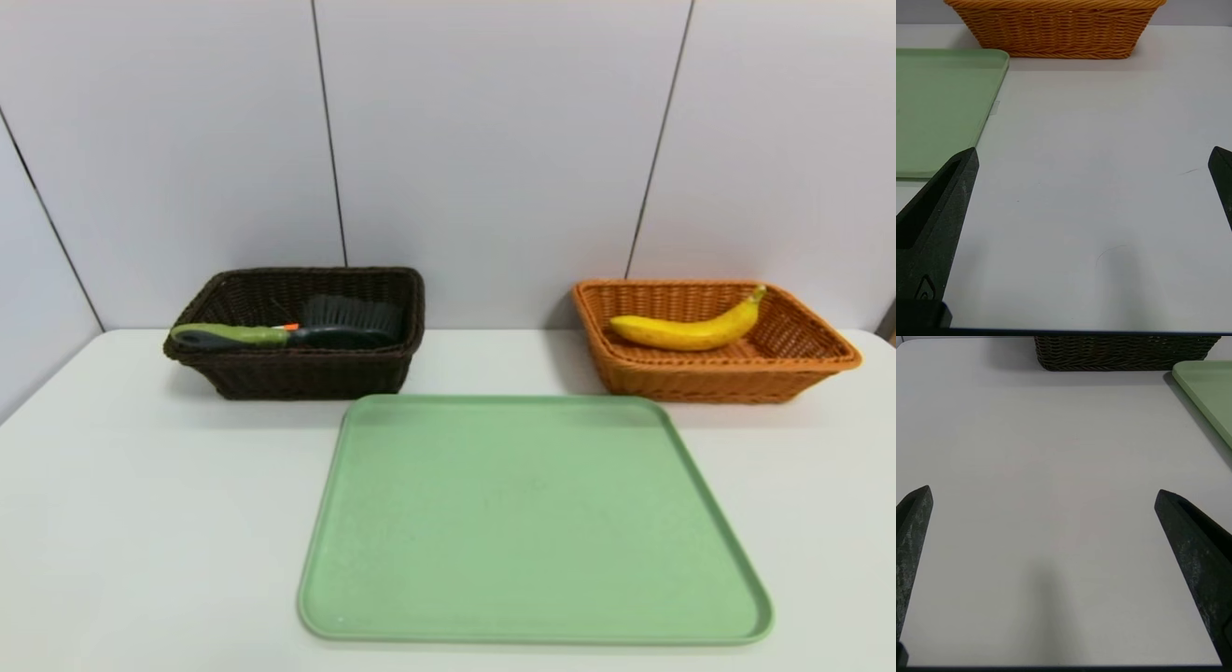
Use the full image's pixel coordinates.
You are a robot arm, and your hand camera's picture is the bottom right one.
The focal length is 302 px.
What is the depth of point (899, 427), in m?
0.335
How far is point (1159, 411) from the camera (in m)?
0.348
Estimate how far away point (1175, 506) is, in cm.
10.6
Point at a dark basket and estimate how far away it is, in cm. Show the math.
Position in the image: (1123, 354)
Endpoints: (1036, 353), (1207, 353)
Size in the image = 1207 - 1036 = 171 px
Actual size ≈ 23.7 cm
Depth = focal length × actual size / size in the image = 302 × 23.7 / 171 = 41.9 cm
